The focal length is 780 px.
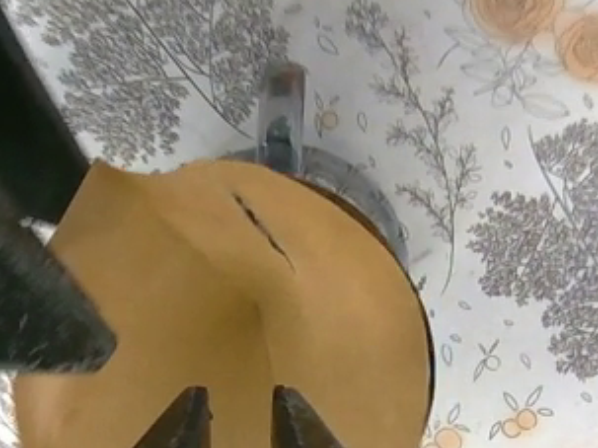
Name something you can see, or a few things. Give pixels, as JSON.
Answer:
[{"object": "filter", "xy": [297, 338]}]

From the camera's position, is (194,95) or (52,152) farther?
(194,95)

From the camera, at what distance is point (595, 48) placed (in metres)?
0.346

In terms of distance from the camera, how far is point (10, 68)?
0.154 metres

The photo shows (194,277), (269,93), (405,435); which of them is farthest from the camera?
(269,93)

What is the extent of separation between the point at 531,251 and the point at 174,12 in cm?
18.9

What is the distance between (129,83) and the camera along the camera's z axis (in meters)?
0.347

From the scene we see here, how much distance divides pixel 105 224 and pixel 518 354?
0.783 ft

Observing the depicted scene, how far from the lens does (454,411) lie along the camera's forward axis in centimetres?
35.6

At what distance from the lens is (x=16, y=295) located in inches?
5.25

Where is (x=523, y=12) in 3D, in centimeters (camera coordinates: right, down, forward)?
(9.5, -8.9, 34.5)

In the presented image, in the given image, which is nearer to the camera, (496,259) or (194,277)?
(194,277)

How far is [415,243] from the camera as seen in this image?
35.1 centimetres

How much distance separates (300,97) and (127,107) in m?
0.102

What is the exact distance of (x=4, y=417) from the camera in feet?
1.171

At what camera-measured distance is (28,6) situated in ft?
1.132

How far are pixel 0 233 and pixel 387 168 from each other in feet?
0.808

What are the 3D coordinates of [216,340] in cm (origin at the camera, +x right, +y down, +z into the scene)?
(-2.1, 3.0, 19.4)
